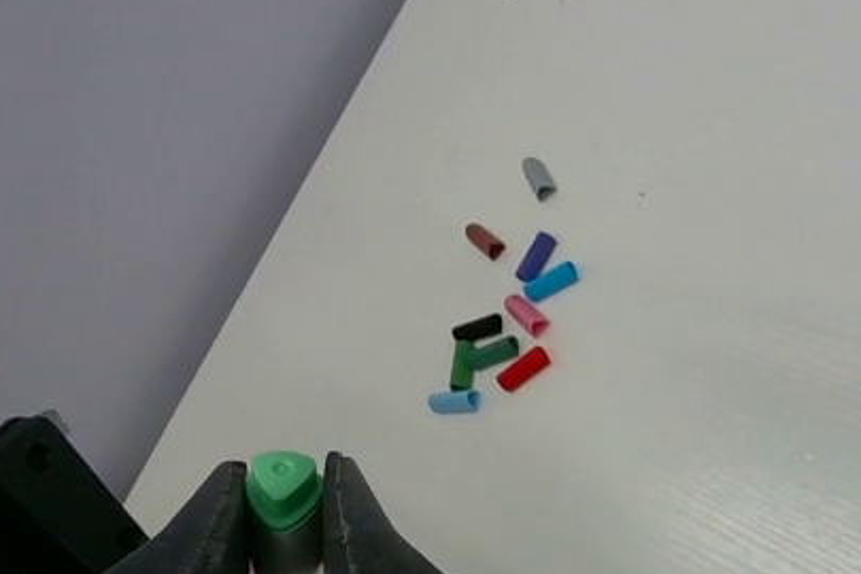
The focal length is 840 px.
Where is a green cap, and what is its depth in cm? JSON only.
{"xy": [283, 485], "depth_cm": 13.1}
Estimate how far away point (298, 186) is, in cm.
76.6
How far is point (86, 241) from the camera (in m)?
0.681
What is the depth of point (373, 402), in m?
0.557
